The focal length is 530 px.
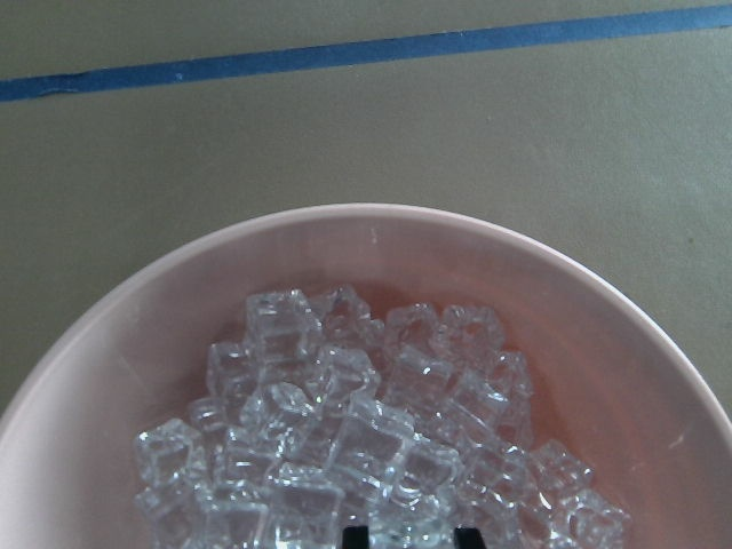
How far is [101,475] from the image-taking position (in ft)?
0.569

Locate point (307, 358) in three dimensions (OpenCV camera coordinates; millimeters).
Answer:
(-21, 30, 185)

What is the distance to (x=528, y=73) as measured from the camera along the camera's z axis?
9.48 inches

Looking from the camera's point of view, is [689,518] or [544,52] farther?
[544,52]

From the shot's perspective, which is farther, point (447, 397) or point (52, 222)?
point (52, 222)

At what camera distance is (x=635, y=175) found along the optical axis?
23.8 cm

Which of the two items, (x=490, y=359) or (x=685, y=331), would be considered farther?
(x=685, y=331)

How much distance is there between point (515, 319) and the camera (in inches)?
7.01

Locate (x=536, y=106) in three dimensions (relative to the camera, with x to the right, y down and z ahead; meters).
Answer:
(0.077, -0.075, 0.240)

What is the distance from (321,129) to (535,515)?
178 mm

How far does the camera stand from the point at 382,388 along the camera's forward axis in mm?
186

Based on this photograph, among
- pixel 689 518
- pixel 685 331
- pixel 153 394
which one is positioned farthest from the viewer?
pixel 685 331

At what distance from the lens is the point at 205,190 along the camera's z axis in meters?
0.236

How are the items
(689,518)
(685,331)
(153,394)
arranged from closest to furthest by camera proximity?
(689,518)
(153,394)
(685,331)

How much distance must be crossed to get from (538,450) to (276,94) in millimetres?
185

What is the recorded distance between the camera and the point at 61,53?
9.48 inches

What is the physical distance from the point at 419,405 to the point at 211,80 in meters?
0.170

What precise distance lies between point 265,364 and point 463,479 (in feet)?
0.259

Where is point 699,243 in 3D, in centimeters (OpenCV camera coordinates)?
(14.8, -1.3, 23.5)

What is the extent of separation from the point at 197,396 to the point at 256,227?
0.281ft

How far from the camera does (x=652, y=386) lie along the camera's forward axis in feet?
0.468

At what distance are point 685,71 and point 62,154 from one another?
28.6 centimetres

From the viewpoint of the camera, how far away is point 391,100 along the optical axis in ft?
0.786
